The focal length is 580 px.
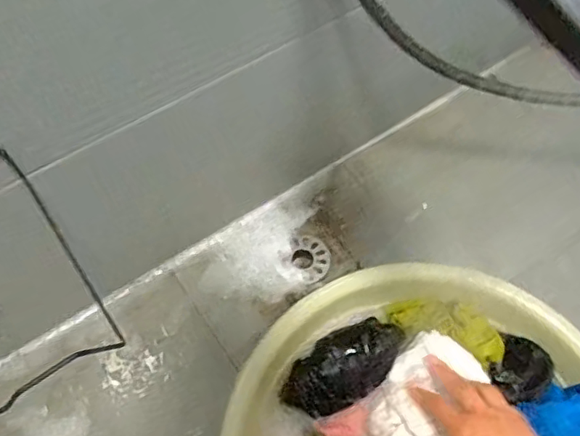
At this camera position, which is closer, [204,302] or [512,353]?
[512,353]

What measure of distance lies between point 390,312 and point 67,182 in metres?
0.363

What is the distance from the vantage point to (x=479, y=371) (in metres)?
0.582

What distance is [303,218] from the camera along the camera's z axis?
808 mm

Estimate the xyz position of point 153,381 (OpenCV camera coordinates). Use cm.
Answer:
(-16.8, 20.1, 70.1)

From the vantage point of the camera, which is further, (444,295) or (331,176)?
(331,176)

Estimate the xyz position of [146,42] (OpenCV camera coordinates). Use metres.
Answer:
(-0.173, -0.210, 0.703)

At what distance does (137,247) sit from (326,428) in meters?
0.285

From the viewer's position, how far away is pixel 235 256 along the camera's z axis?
0.771 m

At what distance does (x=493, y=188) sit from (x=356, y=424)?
44.6 centimetres

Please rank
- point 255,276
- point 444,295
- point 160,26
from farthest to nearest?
1. point 255,276
2. point 160,26
3. point 444,295

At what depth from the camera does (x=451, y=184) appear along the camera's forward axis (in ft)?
2.917

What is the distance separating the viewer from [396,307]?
0.618 metres

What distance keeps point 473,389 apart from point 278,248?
33.3 cm

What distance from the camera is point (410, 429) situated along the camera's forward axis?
569 mm

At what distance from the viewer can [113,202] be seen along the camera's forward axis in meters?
0.617

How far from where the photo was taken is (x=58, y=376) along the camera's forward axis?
0.671m

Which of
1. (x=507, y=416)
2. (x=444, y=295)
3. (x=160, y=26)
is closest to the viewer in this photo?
(x=507, y=416)

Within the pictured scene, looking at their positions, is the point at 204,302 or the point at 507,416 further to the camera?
the point at 204,302

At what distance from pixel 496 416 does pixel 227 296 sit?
367mm

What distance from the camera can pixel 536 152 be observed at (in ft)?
2.753

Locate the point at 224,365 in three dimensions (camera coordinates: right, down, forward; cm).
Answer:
(-8.3, 18.8, 72.5)

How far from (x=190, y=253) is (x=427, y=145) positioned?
406 mm
